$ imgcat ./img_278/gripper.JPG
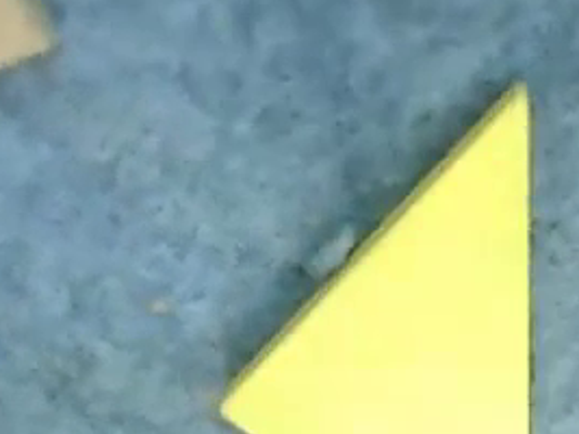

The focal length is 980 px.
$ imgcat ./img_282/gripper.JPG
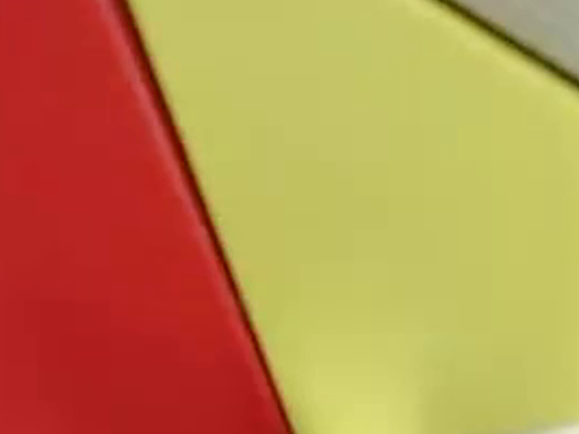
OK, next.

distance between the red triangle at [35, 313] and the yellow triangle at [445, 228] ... 4.3 cm
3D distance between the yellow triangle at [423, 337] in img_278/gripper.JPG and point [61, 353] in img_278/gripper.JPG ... 6.1 cm
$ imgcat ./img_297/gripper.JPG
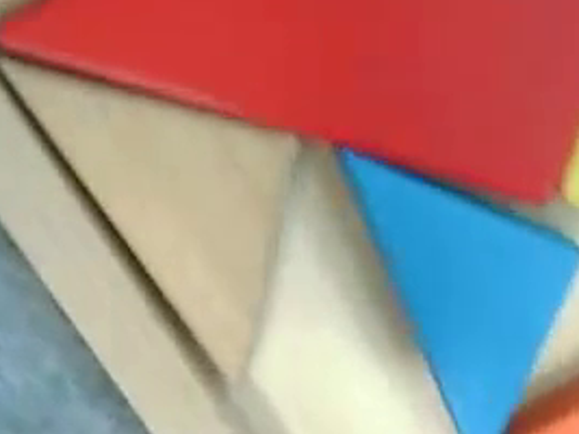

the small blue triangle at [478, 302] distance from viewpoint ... 12.7 cm
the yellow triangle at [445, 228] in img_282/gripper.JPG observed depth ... 9.3 cm
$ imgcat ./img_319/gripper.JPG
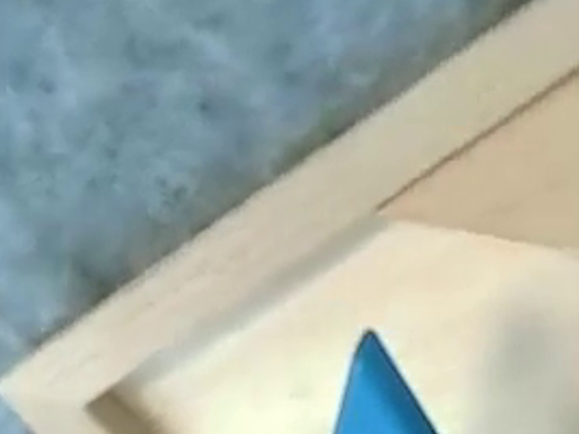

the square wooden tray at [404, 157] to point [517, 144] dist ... 1.4 cm
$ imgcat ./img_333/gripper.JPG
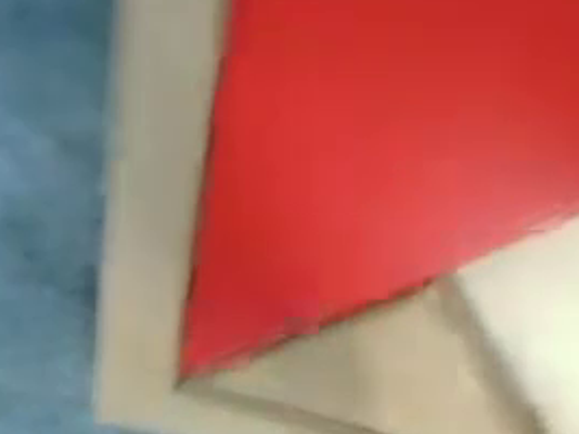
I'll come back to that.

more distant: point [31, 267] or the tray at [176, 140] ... Point [31, 267]
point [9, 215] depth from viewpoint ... 13.1 cm
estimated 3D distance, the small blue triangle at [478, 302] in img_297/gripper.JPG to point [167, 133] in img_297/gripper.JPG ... 4.4 cm
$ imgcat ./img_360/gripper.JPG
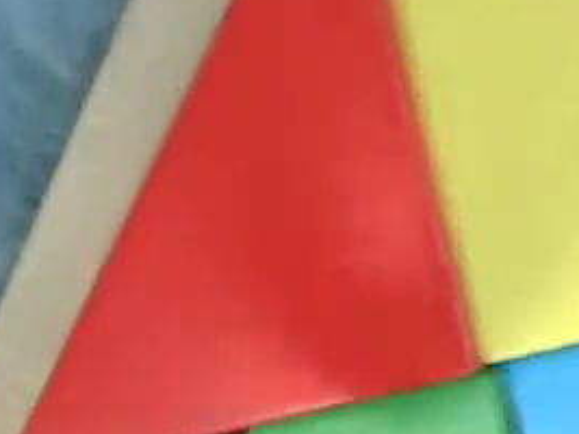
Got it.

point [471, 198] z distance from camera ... 12.0 cm
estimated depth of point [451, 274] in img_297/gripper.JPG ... 12.6 cm
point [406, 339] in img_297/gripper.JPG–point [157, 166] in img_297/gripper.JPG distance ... 4.0 cm
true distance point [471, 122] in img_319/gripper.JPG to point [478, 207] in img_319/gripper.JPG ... 1.1 cm
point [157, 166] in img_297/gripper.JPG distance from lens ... 12.3 cm
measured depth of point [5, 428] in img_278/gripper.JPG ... 17.6 cm
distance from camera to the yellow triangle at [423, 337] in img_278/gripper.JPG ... 15.0 cm
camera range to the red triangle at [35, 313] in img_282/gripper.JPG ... 10.4 cm
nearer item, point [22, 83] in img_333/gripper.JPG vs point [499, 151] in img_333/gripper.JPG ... Point [499, 151] in img_333/gripper.JPG
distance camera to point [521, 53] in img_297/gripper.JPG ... 11.8 cm
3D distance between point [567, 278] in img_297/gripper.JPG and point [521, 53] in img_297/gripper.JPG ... 3.0 cm
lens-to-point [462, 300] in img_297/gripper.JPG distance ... 12.7 cm
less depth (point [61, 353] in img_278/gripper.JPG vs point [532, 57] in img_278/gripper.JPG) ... Point [532, 57] in img_278/gripper.JPG
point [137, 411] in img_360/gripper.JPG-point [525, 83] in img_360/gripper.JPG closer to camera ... Point [525, 83] in img_360/gripper.JPG
